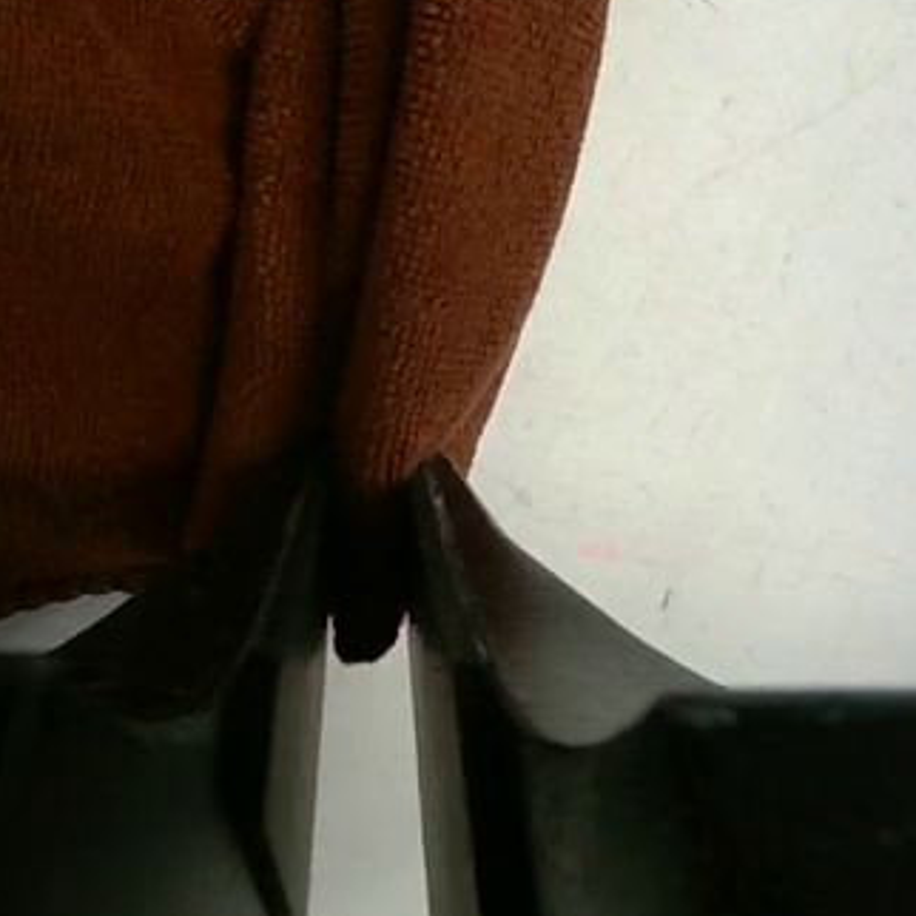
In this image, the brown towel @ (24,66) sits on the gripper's left.
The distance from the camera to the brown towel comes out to 11 centimetres.
